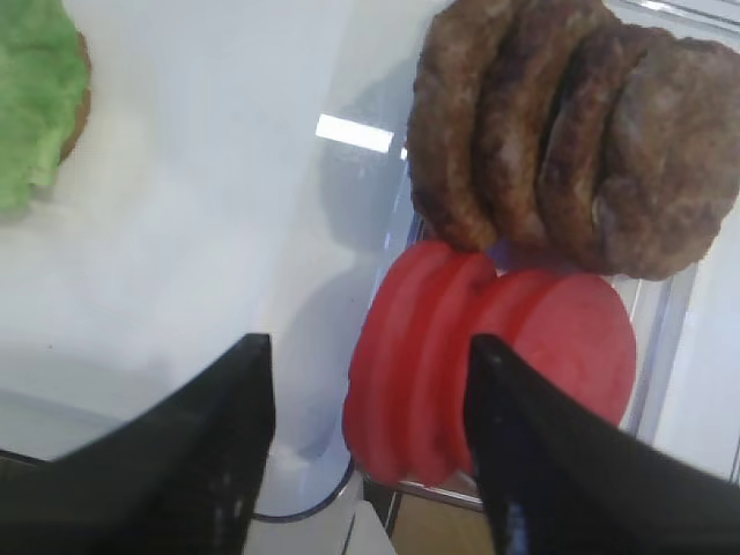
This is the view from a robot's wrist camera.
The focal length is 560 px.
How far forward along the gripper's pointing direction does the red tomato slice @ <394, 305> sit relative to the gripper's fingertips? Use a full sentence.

Looking down the gripper's axis, the fingertips are behind the red tomato slice @ <394, 305> by 48 millimeters.

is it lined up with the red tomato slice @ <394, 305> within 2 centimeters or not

yes

